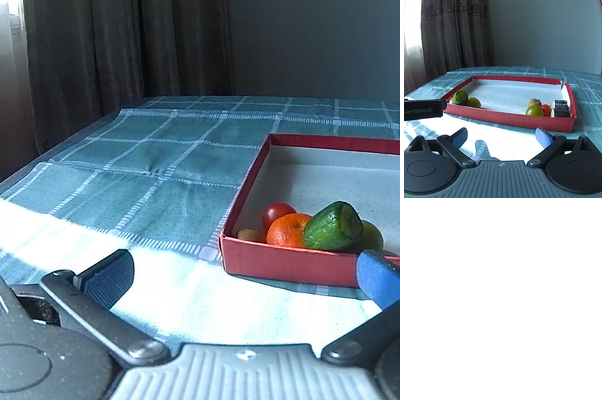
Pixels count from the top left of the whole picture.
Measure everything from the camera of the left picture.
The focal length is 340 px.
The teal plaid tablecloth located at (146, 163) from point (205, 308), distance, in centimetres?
Around 23.9 cm
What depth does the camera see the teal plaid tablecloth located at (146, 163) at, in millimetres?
Around 415 mm
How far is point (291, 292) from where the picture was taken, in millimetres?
Around 219 mm
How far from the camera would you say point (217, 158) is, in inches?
Around 16.2 in
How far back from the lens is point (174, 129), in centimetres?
Around 51.9 cm
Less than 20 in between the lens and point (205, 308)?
Yes
